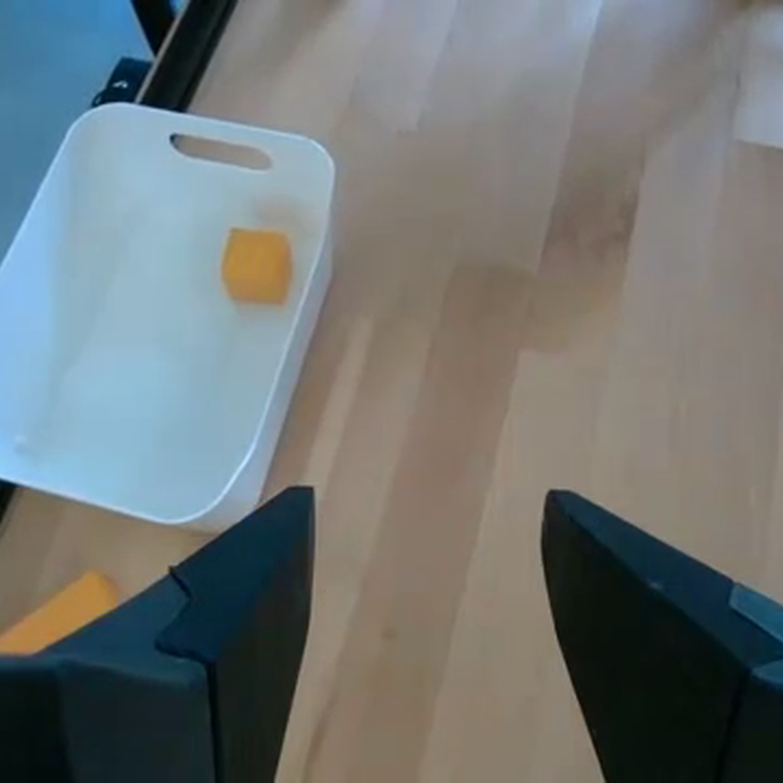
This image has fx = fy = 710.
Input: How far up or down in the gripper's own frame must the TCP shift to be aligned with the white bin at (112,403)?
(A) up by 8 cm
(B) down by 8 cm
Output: (B) down by 8 cm
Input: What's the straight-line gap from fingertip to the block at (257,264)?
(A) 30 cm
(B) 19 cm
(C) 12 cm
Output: (A) 30 cm
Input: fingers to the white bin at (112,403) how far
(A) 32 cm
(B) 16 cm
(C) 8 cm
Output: (A) 32 cm
